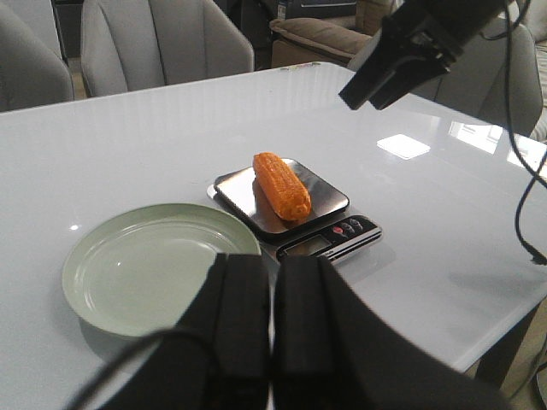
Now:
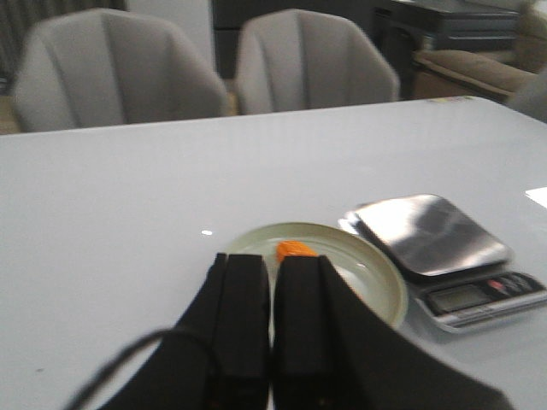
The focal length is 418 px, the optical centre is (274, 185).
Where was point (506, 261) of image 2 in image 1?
[346, 208]
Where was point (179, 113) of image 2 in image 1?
[18, 101]
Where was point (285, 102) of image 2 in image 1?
[140, 80]
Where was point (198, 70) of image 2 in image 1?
[32, 51]
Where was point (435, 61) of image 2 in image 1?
[288, 29]
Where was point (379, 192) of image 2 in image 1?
[239, 162]
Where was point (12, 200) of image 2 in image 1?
out of view
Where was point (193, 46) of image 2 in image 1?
[22, 25]
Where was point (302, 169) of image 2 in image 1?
[161, 149]
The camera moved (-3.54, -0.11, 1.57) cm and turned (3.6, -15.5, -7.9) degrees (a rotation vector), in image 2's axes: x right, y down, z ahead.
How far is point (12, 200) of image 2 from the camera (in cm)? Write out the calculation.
Match in image 1: out of view, so can't triangulate
Estimated depth ≈ 61.1 cm
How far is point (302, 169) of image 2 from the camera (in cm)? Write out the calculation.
Match in image 1: (161, 149)
Lens distortion: small
Without the rotation = (161, 149) rotated by (-3.6, 15.5, 7.9) degrees = (281, 169)
Parallax in x = 281 - 302 = -21 px
Pixels from centre = 281 - 274 = 7 px
Depth = (focal length * move right - pixels from centre * move ahead) / parallax = (418 * (-3.54) - 7 * 1.57) / (-21) = (-1479.72 - 10.99) / (-21) = -1490.71 / (-21) = 71.0 cm
